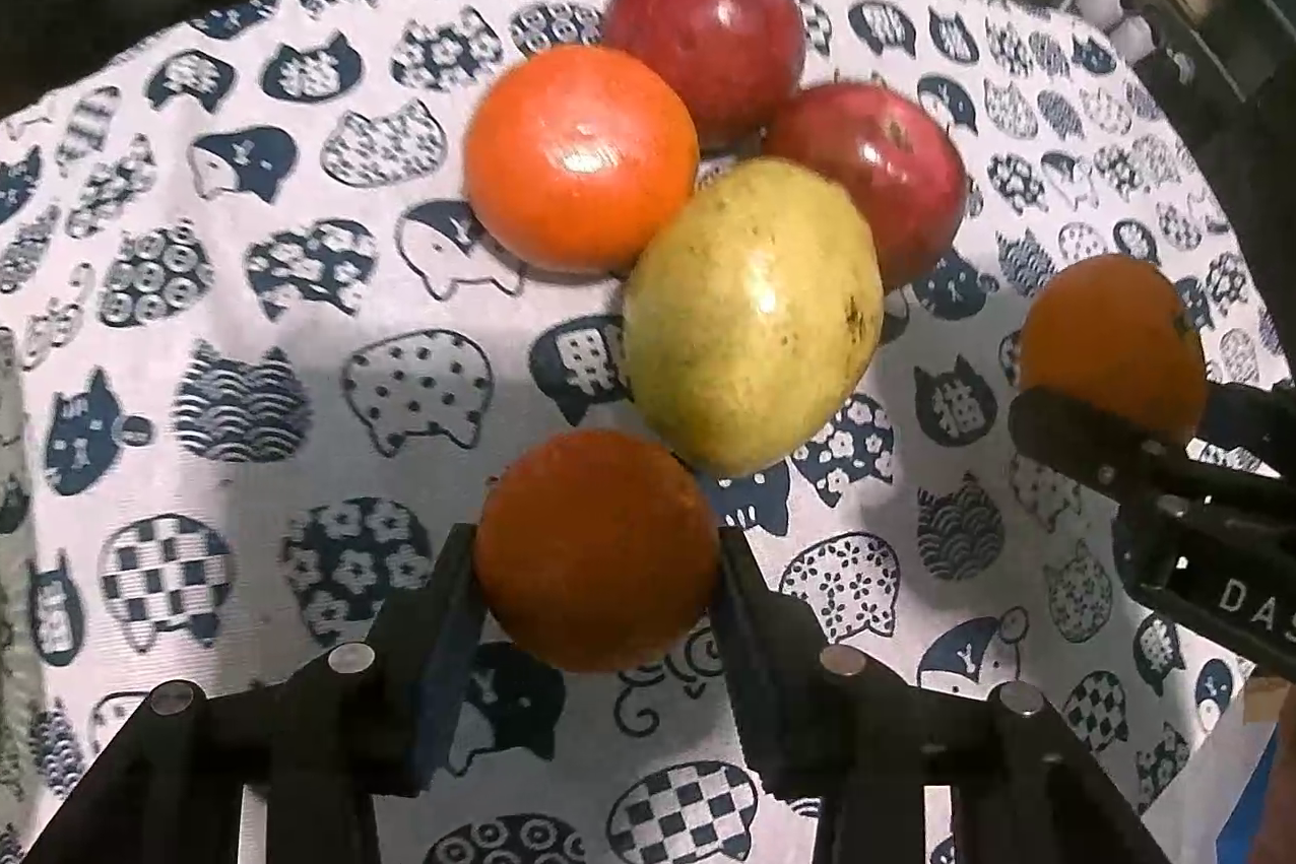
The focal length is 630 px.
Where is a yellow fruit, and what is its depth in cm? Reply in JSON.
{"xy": [757, 302], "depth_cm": 12.6}
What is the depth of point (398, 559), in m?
0.15
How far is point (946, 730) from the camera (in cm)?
6.0
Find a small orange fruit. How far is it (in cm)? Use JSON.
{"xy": [598, 548], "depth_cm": 9.3}
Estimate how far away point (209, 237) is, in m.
0.16
